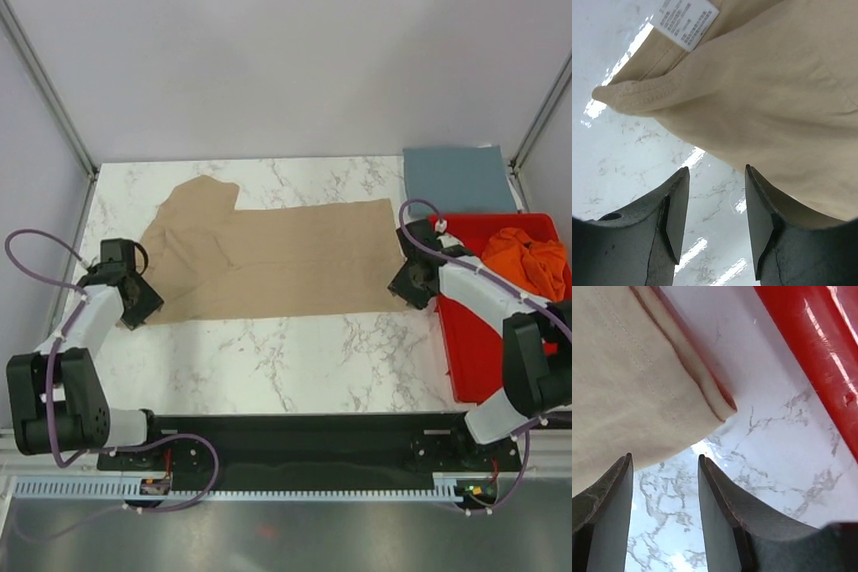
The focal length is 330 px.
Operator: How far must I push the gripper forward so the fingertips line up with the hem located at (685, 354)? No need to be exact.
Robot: 5 centimeters
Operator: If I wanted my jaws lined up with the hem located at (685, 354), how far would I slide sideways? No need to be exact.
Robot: right: 1 centimeter
